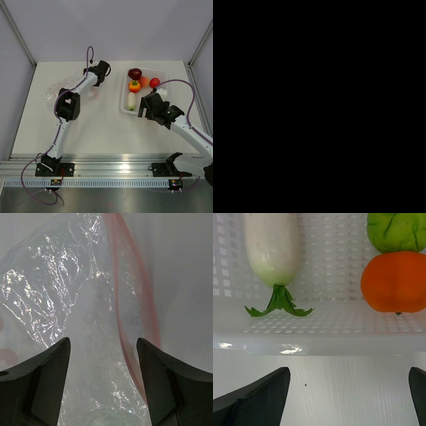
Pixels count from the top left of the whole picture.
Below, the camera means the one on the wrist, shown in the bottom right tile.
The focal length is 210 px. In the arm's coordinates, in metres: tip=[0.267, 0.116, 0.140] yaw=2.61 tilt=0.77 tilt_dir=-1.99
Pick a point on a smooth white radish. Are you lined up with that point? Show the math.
Smooth white radish: at (271, 245)
Spot straight below the gripper: (361, 350)
Offset right in the picture ~ -0.084 m
Offset up in the picture ~ 0.113 m
Picture right, in the arm's axes = (cos(yaw), sin(yaw)) = (cos(2.61), sin(2.61)) = (-0.862, 0.507)
Picture up, in the arm's axes = (-sin(yaw), cos(yaw)) = (-0.507, -0.862)
Move = offset right * picture right + offset up * picture up = -0.084 * (-0.862, 0.507) + 0.113 * (-0.507, -0.862) = (0.015, -0.140) m
Target = tip + move = (0.267, 0.116) + (0.015, -0.140) = (0.282, -0.024) m
Length of the move = sqrt(0.015**2 + (-0.140)**2) = 0.141 m
Lined up (within 0.02 m)? 0.141 >= 0.02, so no
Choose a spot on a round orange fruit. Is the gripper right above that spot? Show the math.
Round orange fruit: at (399, 281)
Spot straight below the gripper: (361, 350)
Offset right in the picture ~ 0.041 m
Offset up in the picture ~ 0.072 m
Picture right, in the arm's axes = (cos(yaw), sin(yaw)) = (cos(2.61), sin(2.61)) = (-0.862, 0.507)
Picture up, in the arm's axes = (-sin(yaw), cos(yaw)) = (-0.507, -0.862)
Move = offset right * picture right + offset up * picture up = 0.041 * (-0.862, 0.507) + 0.072 * (-0.507, -0.862) = (-0.072, -0.041) m
Target = tip + move = (0.267, 0.116) + (-0.072, -0.041) = (0.195, 0.075) m
Length of the move = sqrt((-0.072)**2 + (-0.041)**2) = 0.083 m
Lined up (within 0.02 m)? 0.083 >= 0.02, so no
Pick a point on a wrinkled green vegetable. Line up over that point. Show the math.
Wrinkled green vegetable: at (402, 230)
Spot straight below the gripper: (361, 350)
Offset right in the picture ~ 0.044 m
Offset up in the picture ~ 0.117 m
Picture right, in the arm's axes = (cos(yaw), sin(yaw)) = (cos(2.61), sin(2.61)) = (-0.862, 0.507)
Picture up, in the arm's axes = (-sin(yaw), cos(yaw)) = (-0.507, -0.862)
Move = offset right * picture right + offset up * picture up = 0.044 * (-0.862, 0.507) + 0.117 * (-0.507, -0.862) = (-0.097, -0.079) m
Target = tip + move = (0.267, 0.116) + (-0.097, -0.079) = (0.170, 0.037) m
Length of the move = sqrt((-0.097)**2 + (-0.079)**2) = 0.125 m
Already lined up (within 0.02 m)? 0.125 >= 0.02, so no
